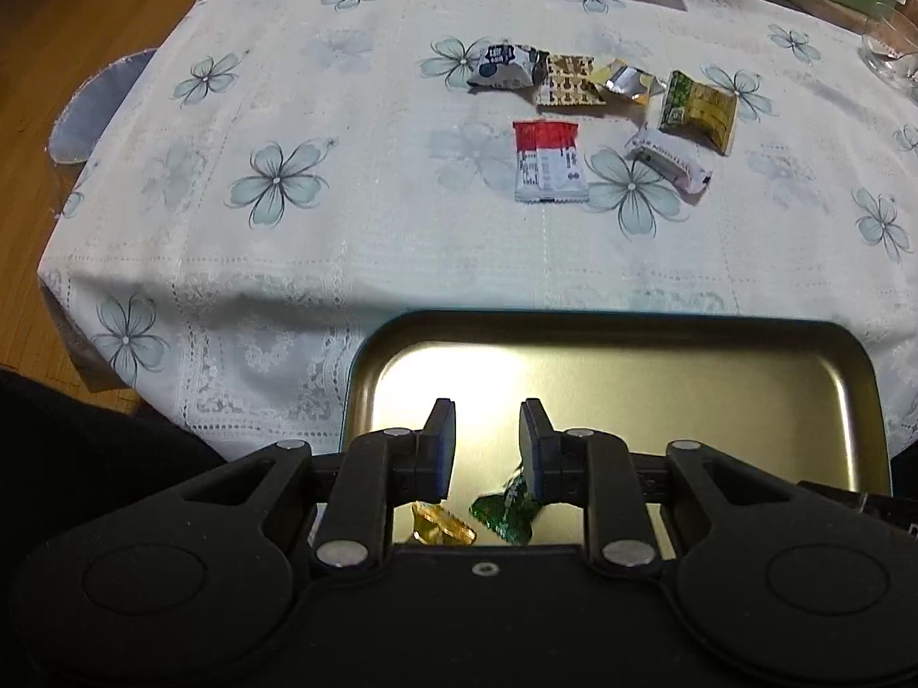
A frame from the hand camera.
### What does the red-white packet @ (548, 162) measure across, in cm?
About 4.2 centimeters, judging by the image.

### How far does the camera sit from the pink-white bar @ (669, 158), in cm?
Somewhere near 31.4 centimeters.

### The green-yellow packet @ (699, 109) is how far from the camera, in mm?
The depth is 324 millimeters.

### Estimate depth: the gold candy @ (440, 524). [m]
Its depth is about 0.214 meters.

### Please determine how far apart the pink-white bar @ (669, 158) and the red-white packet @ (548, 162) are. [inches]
Straight line: 3.4 inches.

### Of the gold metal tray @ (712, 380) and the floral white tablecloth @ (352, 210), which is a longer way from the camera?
The more distant is the floral white tablecloth.

